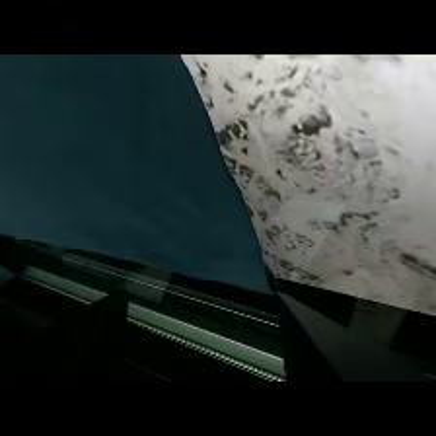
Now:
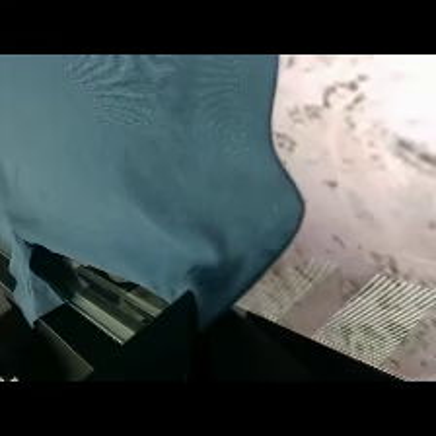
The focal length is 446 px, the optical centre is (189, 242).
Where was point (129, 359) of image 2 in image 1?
on the gripper
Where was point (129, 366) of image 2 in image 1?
on the gripper
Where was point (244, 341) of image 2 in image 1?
on the gripper
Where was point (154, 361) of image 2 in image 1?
on the gripper
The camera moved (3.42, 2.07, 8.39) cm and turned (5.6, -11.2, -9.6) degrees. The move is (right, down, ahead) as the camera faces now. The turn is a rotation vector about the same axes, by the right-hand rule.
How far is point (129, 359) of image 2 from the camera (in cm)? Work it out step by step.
Same point in image 1: it moves with the camera, so can't triangulate
Estimated depth ≈ 10.8 cm
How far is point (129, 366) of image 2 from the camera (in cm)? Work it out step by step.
Same point in image 1: it moves with the camera, so can't triangulate
Estimated depth ≈ 10.3 cm
